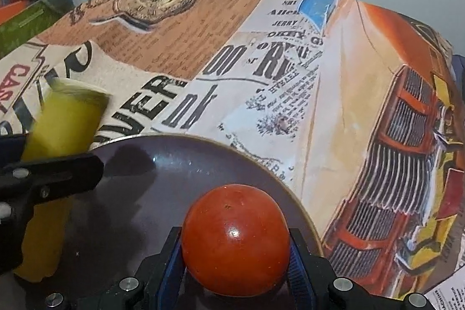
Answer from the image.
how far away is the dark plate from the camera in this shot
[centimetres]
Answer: 16.5 cm.
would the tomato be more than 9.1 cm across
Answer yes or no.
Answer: No.
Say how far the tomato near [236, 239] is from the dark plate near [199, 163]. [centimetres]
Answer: 8.3 cm.
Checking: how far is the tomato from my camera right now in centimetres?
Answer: 9.2 cm.
